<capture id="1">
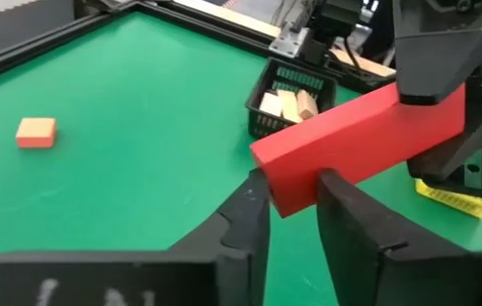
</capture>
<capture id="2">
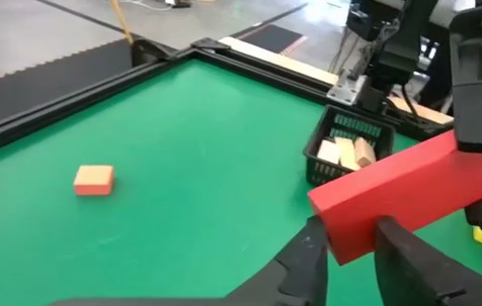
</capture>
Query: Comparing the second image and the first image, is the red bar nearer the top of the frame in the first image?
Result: yes
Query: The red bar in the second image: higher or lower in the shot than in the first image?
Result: lower
